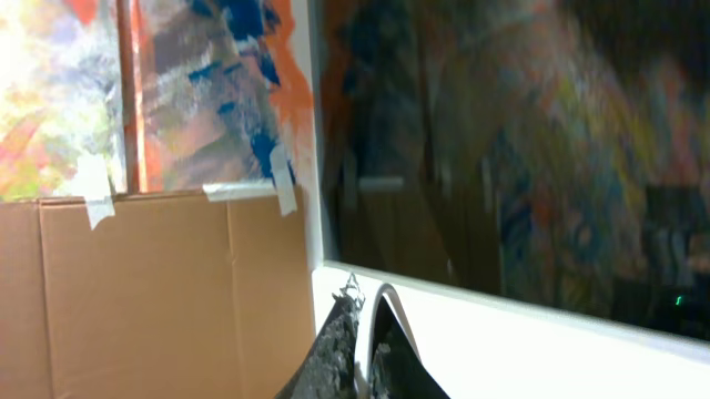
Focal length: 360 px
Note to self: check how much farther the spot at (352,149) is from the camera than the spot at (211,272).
8.9 inches
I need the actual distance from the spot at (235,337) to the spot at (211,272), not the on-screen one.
7.4 inches
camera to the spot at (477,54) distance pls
40.7 inches
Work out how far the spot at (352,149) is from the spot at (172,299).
25.7 inches
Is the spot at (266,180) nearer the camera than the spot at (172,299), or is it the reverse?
the spot at (172,299)
